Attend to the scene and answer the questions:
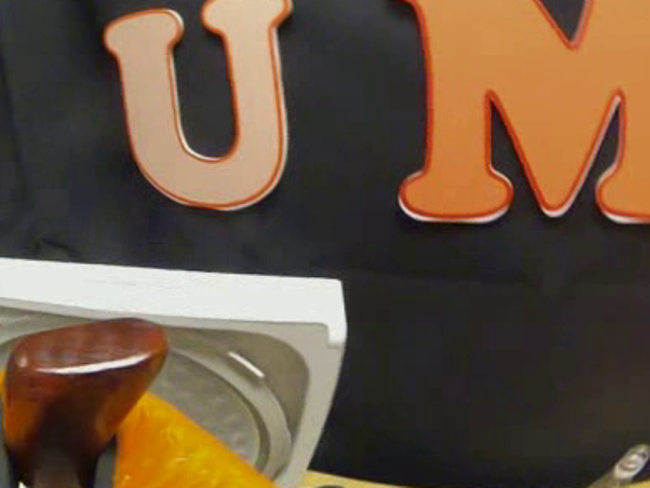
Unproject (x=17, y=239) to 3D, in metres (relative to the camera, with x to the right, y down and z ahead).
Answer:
(-0.482, 0.004, 0.746)

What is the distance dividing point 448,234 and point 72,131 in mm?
510

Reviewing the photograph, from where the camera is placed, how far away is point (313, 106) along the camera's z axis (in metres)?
0.55

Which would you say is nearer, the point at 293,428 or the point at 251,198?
the point at 293,428

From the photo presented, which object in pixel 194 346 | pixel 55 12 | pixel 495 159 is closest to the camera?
pixel 194 346

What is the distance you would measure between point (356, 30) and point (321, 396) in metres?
0.42

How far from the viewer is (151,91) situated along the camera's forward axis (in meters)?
0.60

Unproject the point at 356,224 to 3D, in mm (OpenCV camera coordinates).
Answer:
(35, -22, 591)

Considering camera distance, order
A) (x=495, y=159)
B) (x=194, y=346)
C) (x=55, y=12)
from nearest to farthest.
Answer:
(x=194, y=346) → (x=495, y=159) → (x=55, y=12)

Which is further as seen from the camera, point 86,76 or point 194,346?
point 86,76

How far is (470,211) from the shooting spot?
0.53m

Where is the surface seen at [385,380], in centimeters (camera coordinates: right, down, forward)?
(8.6, 17.8, 61.6)

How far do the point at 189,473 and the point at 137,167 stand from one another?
1.998ft

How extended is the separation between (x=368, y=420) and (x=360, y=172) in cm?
33.1

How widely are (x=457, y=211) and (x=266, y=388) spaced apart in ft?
1.17

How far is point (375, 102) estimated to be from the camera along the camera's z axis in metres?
0.53

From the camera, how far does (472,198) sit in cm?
53.0

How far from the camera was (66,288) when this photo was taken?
21.5 cm

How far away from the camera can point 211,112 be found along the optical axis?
0.59 m

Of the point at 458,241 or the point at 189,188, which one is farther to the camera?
the point at 189,188

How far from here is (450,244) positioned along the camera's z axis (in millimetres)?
553

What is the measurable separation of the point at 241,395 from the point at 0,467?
0.15 metres

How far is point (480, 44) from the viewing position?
0.48 metres
